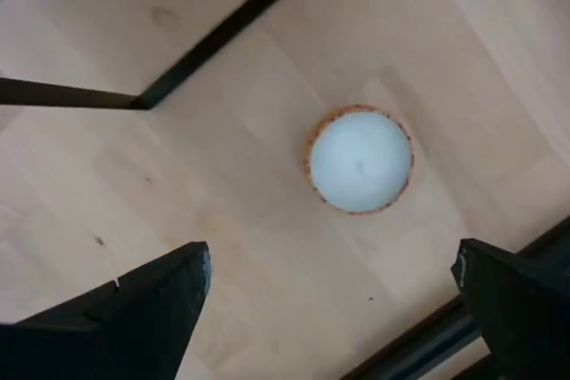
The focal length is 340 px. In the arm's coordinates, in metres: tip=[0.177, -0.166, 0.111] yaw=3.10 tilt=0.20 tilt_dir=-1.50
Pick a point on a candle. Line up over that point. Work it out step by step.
Candle: at (360, 162)
Spot straight below the gripper: (320, 202)
Gap right in the picture ≈ 0.021 m
Gap up in the picture ≈ 0.023 m
Picture right, in the arm's axes = (cos(yaw), sin(yaw)) = (cos(3.10), sin(3.10)) = (-0.999, 0.042)
Picture up, in the arm's axes = (-sin(yaw), cos(yaw)) = (-0.042, -0.999)
Move = gap right × picture right + gap up × picture up = 0.021 × (-0.999, 0.042) + 0.023 × (-0.042, -0.999) = (-0.022, -0.022) m
New position = tip + move = (0.177, -0.166) + (-0.022, -0.022) = (0.155, -0.188) m
Distance to move = √((-0.022)² + (-0.022)²) = 0.031 m
Lined up to begin with (within 0.02 m)? 0.031 ≥ 0.02, so no
